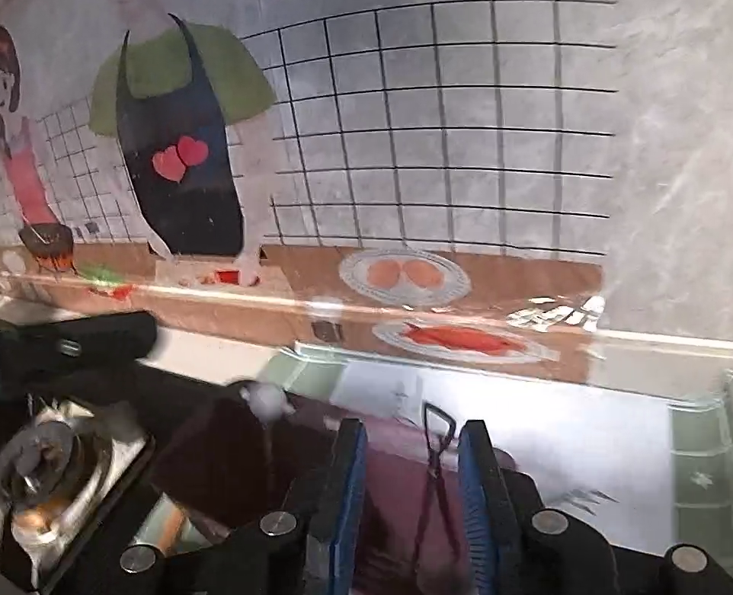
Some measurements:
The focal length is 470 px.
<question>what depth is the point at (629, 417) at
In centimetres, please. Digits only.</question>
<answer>33.2</answer>
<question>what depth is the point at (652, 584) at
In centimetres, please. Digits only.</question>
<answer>5.6</answer>
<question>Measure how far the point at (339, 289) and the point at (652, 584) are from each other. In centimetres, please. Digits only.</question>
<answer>39.3</answer>
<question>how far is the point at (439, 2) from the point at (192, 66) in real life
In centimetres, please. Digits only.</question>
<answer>22.8</answer>
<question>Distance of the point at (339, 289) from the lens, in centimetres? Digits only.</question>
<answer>43.9</answer>
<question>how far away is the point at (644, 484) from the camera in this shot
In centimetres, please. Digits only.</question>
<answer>27.8</answer>
